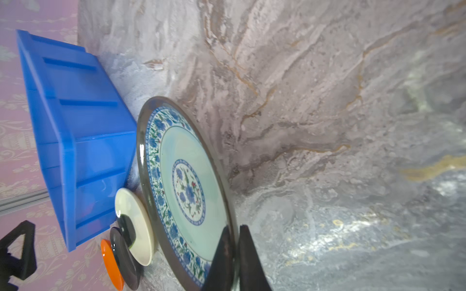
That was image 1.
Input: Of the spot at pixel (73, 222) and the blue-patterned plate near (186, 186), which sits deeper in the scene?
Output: Probably the spot at pixel (73, 222).
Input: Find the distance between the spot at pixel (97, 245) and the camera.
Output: The depth is 28.2 inches.
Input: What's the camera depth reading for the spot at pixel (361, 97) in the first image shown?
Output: I'd estimate 4.0 inches.
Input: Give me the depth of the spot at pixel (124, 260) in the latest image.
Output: About 16.8 inches.
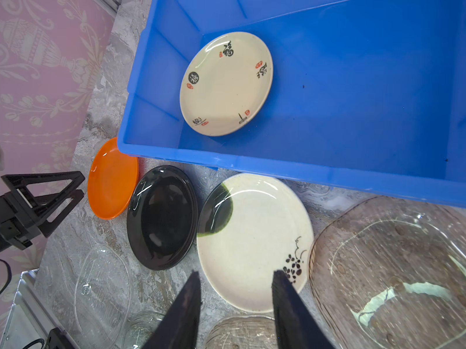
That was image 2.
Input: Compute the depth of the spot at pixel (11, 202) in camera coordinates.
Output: I'd say 9.5 inches.
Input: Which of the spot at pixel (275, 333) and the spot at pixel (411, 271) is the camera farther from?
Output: The spot at pixel (275, 333).
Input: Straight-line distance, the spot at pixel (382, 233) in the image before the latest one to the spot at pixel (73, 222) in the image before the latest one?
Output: approx 17.9 inches
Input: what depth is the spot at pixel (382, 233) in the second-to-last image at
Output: That's 4.2 inches.
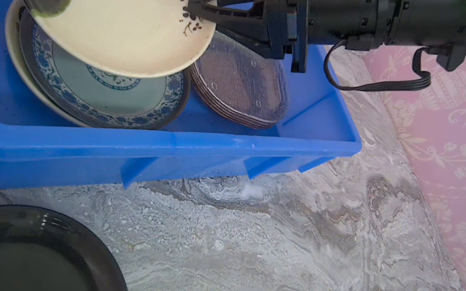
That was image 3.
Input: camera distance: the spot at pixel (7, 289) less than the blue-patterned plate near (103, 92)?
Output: Yes.
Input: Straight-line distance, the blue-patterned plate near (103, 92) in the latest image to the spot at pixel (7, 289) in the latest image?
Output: Approximately 6.1 inches.
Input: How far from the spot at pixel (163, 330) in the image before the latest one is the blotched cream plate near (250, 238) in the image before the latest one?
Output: Looks like 7.8 inches.
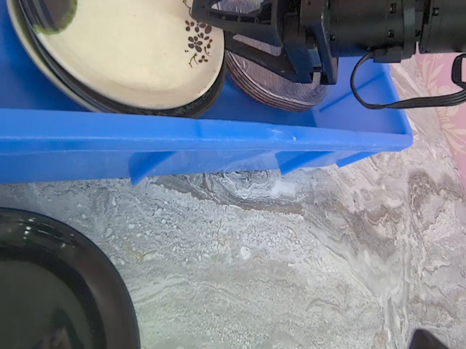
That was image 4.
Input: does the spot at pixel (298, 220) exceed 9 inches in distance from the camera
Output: Yes.
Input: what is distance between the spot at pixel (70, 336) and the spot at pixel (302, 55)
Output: Estimated: 8.2 inches.
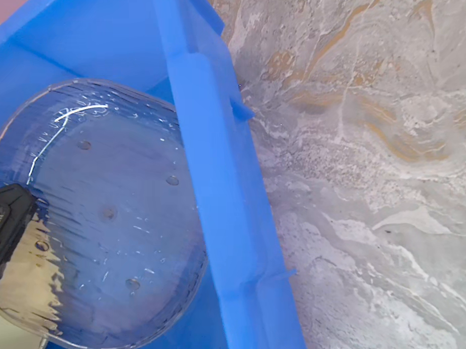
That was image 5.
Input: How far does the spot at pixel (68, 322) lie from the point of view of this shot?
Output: Estimated at 9.4 inches.
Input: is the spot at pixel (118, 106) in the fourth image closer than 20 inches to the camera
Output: Yes.
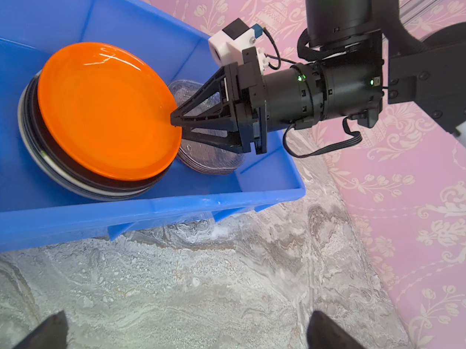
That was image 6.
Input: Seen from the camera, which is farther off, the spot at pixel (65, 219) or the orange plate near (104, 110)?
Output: That's the orange plate near (104, 110).
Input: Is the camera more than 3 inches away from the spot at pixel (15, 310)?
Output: Yes.
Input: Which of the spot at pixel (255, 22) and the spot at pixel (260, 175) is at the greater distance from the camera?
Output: The spot at pixel (255, 22) is further away.
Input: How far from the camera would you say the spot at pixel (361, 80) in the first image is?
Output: Its depth is about 4.0 inches.
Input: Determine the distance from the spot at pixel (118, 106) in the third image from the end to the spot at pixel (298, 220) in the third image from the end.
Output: I get 7.9 inches.
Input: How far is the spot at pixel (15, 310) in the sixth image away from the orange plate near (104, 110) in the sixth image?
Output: Approximately 7.2 inches.
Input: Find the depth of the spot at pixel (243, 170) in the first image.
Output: 6.5 inches from the camera.
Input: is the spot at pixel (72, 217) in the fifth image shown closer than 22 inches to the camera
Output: Yes.
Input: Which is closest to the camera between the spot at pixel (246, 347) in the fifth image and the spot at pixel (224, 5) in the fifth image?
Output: Should be the spot at pixel (246, 347) in the fifth image.
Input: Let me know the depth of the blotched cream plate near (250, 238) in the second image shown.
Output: 10.0 inches or so.
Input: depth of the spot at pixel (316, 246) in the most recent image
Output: 21.1 inches or so.
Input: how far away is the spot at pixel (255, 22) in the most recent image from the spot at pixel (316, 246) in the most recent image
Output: 18.1 inches or so.
